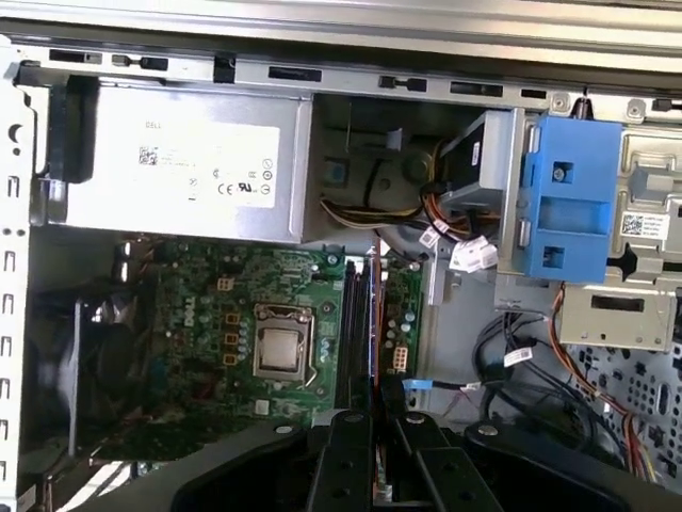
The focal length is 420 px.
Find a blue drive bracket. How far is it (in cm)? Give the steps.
Location: (567, 192)
Edges: (558, 279), (575, 120)
Size in pixels = √((575 − 558)² + (279 − 120)²) = 160 px
Physical size ≈ 8.0 cm
Depth = focal length × physical size ÷ size in pixels = 420 × 8.0 ÷ 160 = 21.0 cm
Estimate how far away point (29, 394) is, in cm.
22.4
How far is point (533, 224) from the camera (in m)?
0.21
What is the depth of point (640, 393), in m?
0.30
